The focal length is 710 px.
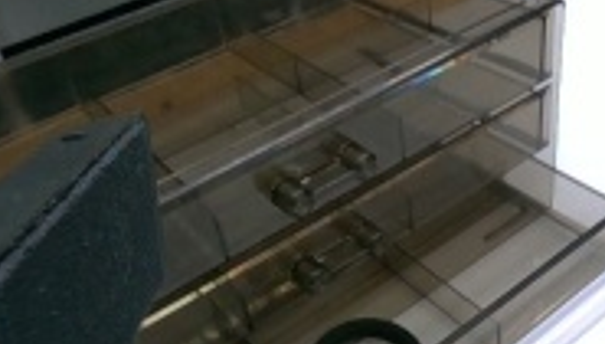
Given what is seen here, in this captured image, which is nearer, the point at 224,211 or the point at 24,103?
the point at 224,211

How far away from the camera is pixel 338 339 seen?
27.1 centimetres

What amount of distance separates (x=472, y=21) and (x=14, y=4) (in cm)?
154.3

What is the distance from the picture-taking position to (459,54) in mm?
242

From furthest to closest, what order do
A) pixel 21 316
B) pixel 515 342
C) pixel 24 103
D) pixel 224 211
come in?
pixel 24 103
pixel 515 342
pixel 224 211
pixel 21 316

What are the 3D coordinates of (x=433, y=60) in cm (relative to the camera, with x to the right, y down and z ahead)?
(4.4, -3.7, 23.7)

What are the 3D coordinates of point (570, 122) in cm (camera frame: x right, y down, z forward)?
(14.7, -2.7, 37.5)

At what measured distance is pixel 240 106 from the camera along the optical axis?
0.325 meters

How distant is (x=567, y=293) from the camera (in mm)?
271

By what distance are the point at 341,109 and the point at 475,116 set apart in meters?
0.066

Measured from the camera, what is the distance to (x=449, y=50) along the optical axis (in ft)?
0.784

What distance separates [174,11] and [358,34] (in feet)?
0.290

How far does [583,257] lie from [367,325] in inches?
3.45

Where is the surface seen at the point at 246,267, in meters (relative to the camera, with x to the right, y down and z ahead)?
(-0.017, 0.030, 0.230)

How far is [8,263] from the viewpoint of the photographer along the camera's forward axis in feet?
0.214

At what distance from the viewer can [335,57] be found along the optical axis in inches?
13.58

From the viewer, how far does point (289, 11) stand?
0.337 metres

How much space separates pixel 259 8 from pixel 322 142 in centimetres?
12.8

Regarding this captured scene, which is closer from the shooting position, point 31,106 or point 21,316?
point 21,316

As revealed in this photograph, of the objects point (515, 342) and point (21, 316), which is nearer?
point (21, 316)

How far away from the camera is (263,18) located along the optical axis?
333mm

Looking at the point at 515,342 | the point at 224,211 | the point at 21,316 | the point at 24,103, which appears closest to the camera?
the point at 21,316

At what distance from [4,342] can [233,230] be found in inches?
6.12
